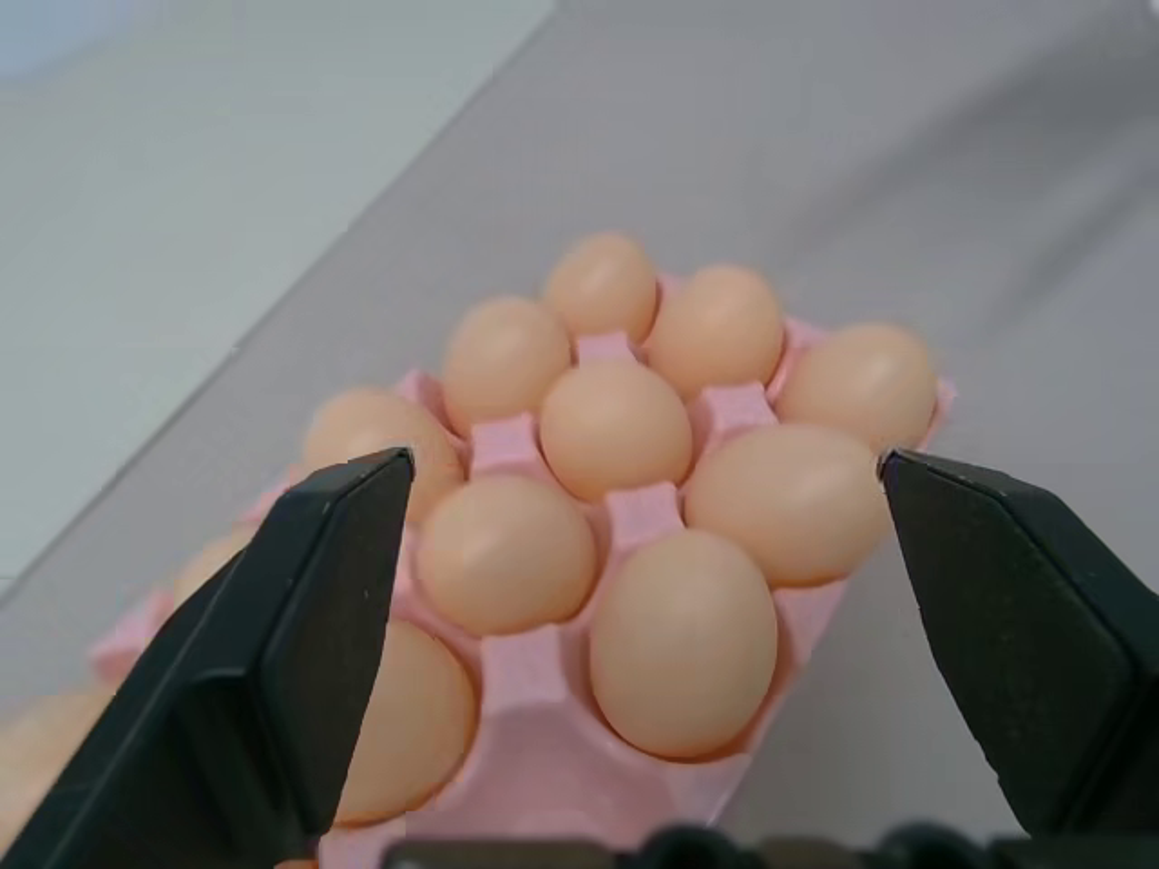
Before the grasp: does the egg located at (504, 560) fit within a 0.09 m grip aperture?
Yes.
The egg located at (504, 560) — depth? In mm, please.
Approximately 150 mm.
